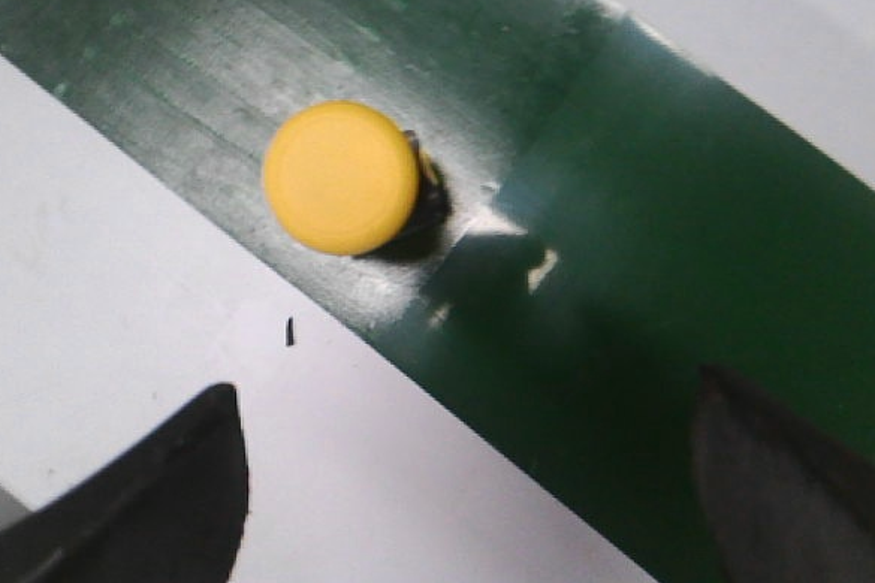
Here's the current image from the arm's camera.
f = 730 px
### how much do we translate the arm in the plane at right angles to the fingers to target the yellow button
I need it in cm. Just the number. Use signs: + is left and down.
(2.9, -2.9)

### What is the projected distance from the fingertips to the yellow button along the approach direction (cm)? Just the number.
5.2

